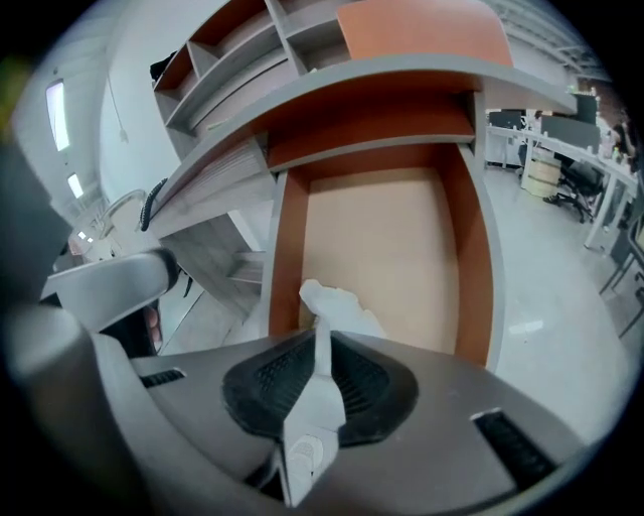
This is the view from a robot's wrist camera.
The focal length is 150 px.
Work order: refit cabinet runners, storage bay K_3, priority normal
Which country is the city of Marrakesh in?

Marrakesh is in Morocco.

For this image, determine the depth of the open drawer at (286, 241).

0.162 m

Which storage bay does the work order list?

Bay K_3

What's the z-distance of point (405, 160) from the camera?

0.167 m

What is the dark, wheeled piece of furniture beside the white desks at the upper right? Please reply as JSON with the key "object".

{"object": "office chair"}

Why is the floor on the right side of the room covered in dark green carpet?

It isn't; the floor there is pale, smooth and shiny.

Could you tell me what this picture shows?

A wide-angle view from a gripper looks down into a piece of furniture with a pulled-out compartment, in a bright office-like room with desks and chairs.

